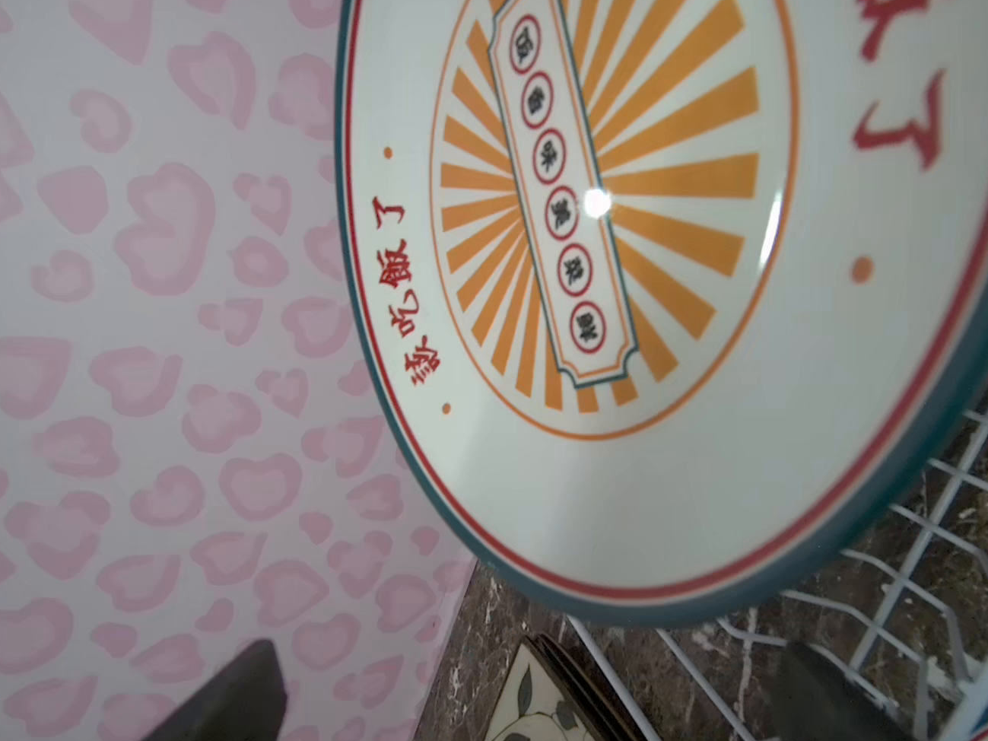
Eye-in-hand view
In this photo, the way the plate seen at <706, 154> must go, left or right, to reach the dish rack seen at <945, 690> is right.
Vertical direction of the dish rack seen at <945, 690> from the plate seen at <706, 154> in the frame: down
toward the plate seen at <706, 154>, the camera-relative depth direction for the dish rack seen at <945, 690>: closer
